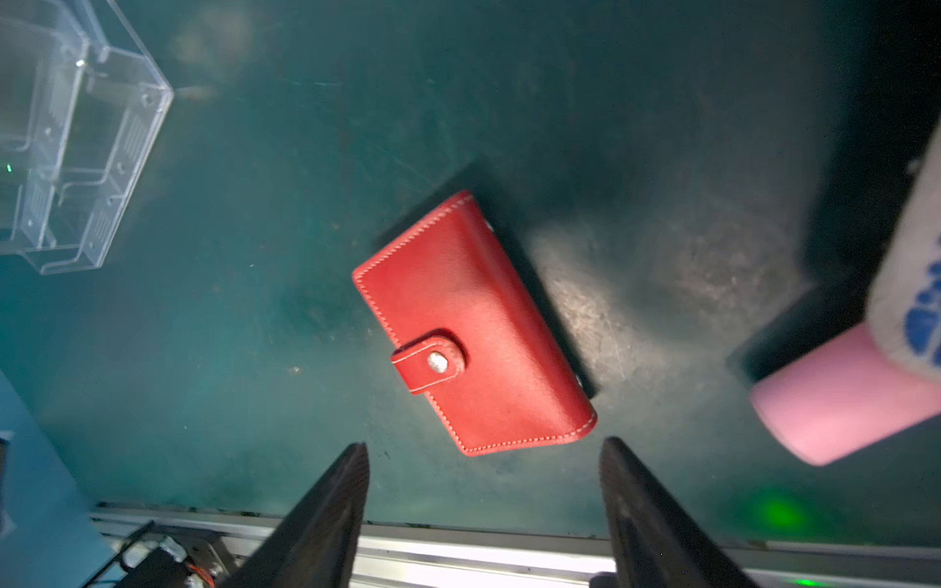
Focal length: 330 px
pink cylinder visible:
Yes.
